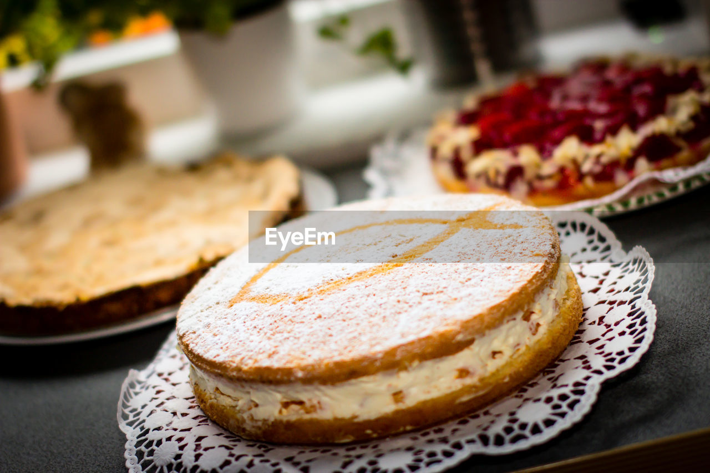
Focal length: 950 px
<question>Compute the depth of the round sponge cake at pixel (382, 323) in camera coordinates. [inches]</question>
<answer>23.3 inches.</answer>
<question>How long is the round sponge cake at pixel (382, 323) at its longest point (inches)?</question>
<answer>9.8 inches.</answer>
